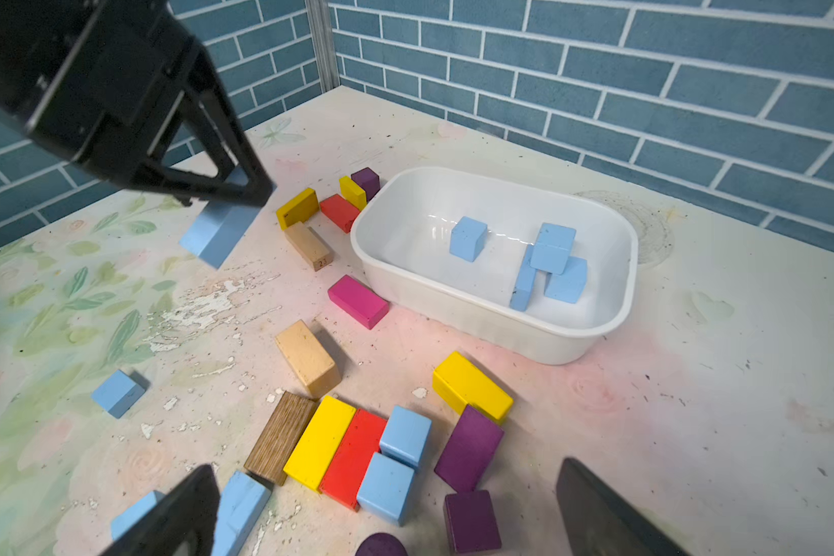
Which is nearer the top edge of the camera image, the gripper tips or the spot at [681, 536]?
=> The gripper tips are closer to the top edge than the spot at [681, 536].
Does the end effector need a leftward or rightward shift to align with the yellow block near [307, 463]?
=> The answer is left.
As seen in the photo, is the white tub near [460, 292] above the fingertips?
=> Yep.
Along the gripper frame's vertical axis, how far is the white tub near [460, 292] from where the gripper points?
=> In the end effector's frame, the vertical correction needed to align with the white tub near [460, 292] is 46 millimeters down.
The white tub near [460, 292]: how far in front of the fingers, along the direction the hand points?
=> I'd say 185 millimeters.
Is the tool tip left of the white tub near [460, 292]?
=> Yep.
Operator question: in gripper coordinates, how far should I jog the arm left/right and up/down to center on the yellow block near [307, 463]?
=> Shift 54 millimeters to the left and 138 millimeters down.
